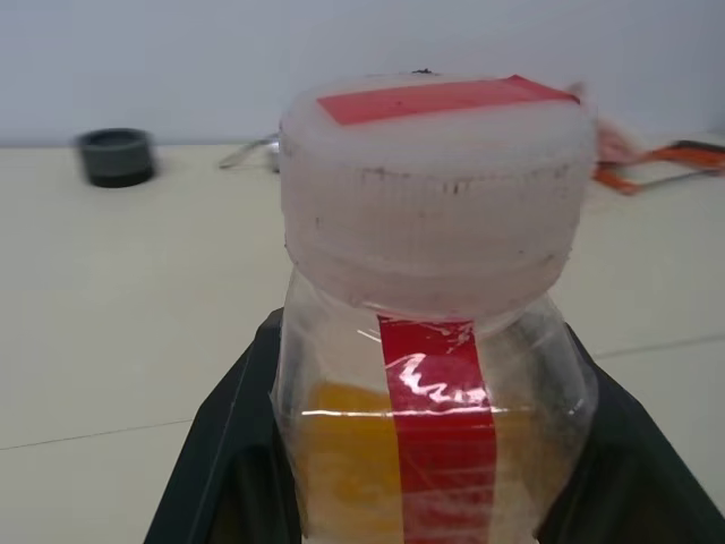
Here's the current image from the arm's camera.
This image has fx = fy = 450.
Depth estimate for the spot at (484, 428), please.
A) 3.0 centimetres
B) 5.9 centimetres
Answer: B) 5.9 centimetres
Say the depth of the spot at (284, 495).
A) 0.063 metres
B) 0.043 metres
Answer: A) 0.063 metres
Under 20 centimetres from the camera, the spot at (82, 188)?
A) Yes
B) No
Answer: B) No
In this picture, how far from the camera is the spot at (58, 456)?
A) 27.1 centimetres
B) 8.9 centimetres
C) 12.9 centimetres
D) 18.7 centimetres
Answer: D) 18.7 centimetres
